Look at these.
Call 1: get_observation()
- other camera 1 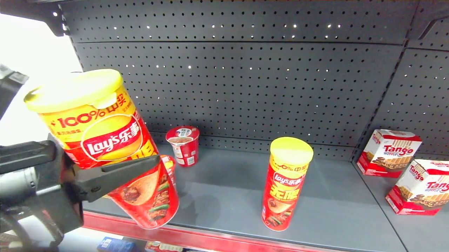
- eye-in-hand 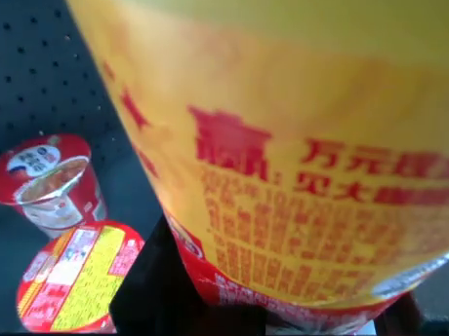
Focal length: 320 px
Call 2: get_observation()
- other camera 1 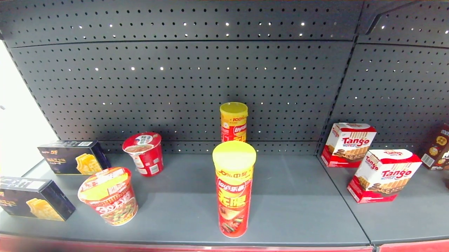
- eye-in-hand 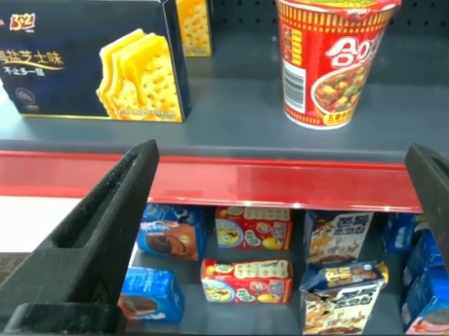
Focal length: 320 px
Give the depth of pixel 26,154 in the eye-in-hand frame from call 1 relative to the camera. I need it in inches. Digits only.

10.5

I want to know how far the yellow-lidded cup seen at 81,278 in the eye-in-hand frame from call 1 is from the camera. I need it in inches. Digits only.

6.4

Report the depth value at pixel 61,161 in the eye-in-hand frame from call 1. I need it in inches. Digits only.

10.4

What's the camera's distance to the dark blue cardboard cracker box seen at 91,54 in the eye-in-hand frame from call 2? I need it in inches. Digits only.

9.5

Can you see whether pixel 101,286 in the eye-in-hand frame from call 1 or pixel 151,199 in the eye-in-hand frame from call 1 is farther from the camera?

pixel 151,199 in the eye-in-hand frame from call 1

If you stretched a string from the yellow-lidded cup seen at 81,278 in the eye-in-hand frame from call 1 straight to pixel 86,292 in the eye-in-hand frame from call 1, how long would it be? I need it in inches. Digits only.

0.3

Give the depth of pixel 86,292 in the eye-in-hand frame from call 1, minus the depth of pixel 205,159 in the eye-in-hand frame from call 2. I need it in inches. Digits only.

-3.2

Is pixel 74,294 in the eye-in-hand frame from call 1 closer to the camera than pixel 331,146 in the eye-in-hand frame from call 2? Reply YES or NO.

YES

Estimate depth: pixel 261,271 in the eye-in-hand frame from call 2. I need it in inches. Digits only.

18.9

